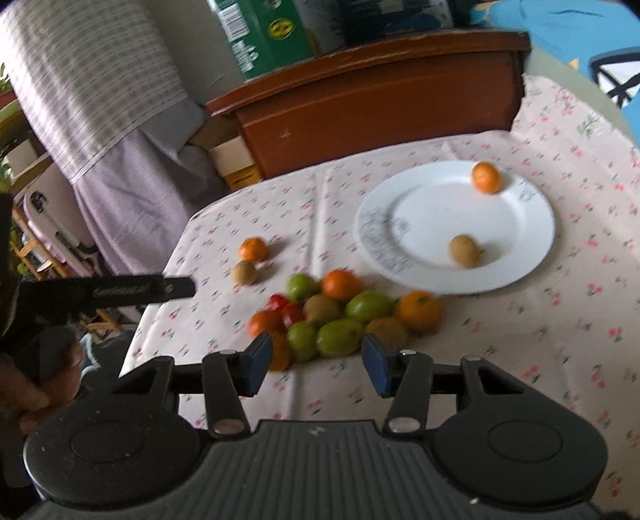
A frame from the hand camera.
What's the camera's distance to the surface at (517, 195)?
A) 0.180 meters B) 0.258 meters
B
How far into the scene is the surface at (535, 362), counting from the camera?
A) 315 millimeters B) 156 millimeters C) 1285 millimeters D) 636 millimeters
B
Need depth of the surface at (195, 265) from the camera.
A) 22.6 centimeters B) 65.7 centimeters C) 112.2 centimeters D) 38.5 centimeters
D
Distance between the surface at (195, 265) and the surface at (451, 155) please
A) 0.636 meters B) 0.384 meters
B
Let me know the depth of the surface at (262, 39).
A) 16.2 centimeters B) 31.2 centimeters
B
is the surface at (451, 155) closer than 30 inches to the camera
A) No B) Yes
B
